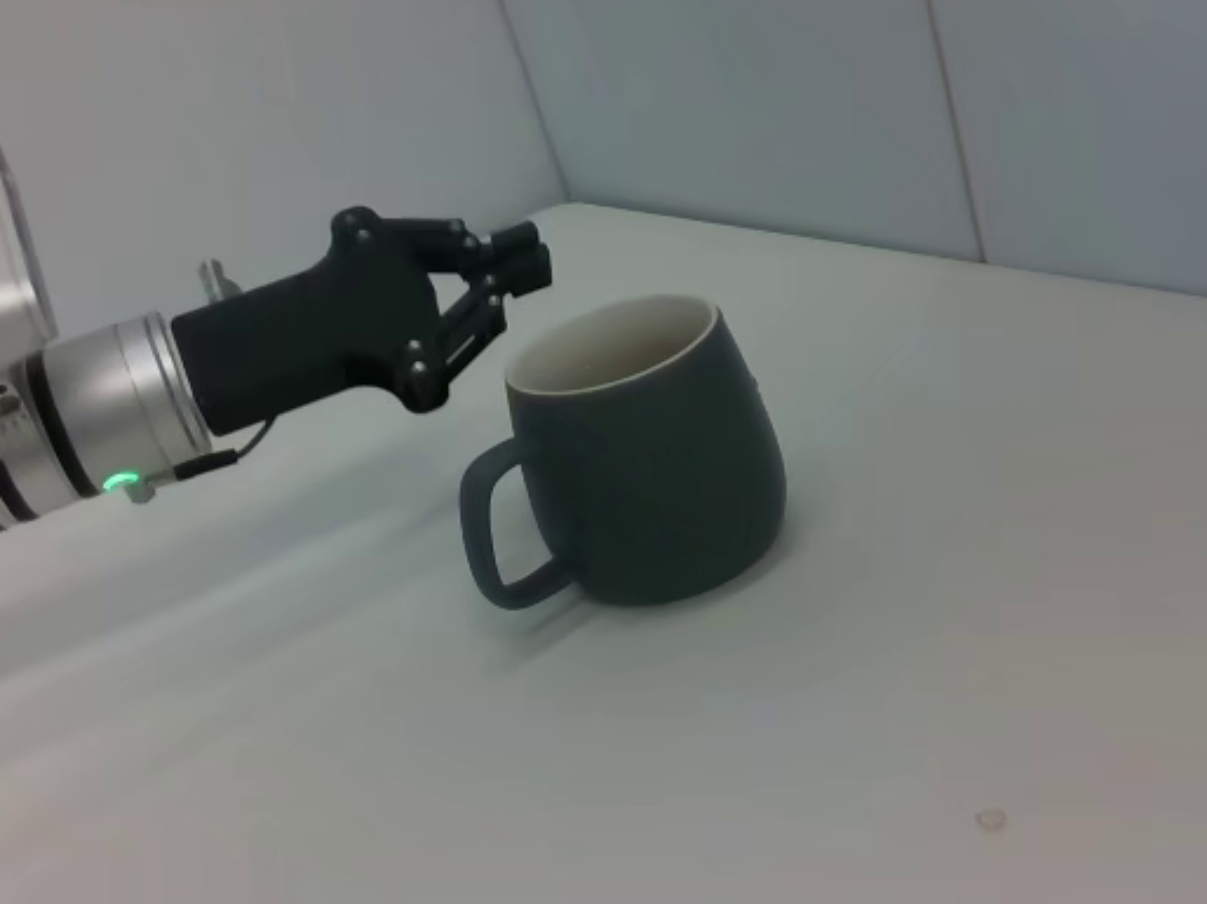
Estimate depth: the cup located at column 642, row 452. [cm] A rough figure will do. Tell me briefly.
The cup located at column 642, row 452 has a depth from the camera of 48 centimetres.
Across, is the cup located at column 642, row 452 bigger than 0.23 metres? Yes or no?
no
